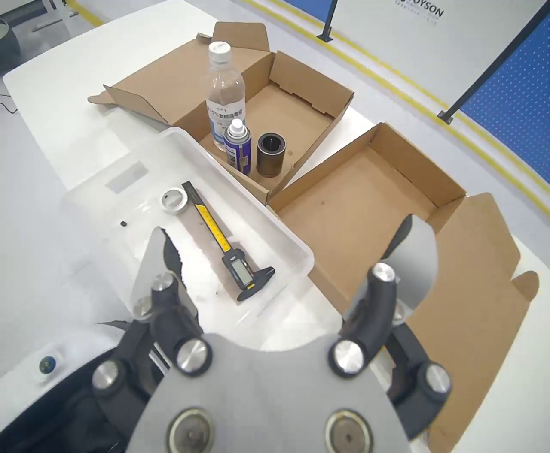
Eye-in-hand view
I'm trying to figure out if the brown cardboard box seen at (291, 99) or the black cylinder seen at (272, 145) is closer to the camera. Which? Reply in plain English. Of the brown cardboard box seen at (291, 99) and the black cylinder seen at (272, 145), the camera is closer to the black cylinder.
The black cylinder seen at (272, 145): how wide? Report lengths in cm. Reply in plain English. The real-world width of the black cylinder seen at (272, 145) is close to 4.7 centimeters.
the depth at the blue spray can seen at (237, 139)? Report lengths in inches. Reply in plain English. Along the camera's viewing axis, the blue spray can seen at (237, 139) is 12.5 inches out.
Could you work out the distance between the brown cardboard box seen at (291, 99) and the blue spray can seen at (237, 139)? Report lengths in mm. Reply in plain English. The blue spray can seen at (237, 139) lies at a distance from the brown cardboard box seen at (291, 99) of about 265 millimeters.
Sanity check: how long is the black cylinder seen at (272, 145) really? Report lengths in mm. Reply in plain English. At its longest, the black cylinder seen at (272, 145) measures roughly 81 millimeters.
